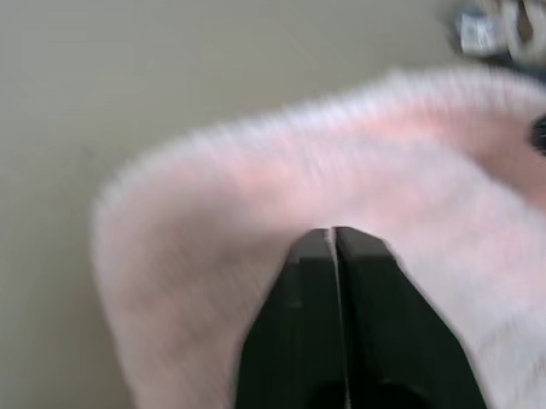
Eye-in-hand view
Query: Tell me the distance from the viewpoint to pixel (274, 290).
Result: 0.07 metres.
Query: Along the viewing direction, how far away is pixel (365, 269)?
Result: 0.07 metres.
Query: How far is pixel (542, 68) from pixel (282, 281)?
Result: 0.30 metres.
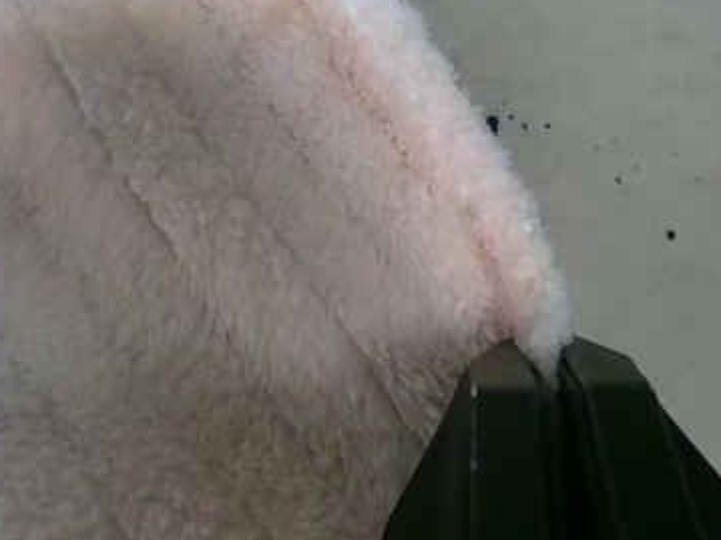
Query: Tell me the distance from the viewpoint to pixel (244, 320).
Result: 0.10 metres.
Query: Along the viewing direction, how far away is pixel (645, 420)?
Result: 0.07 metres.
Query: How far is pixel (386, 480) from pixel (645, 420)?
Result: 0.03 metres.
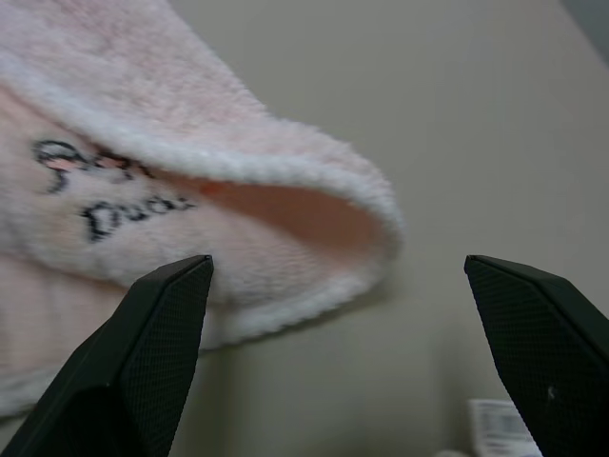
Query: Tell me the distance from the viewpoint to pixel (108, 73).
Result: 0.12 metres.
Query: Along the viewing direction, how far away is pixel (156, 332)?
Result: 0.07 metres.
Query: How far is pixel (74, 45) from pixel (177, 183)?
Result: 0.06 metres.
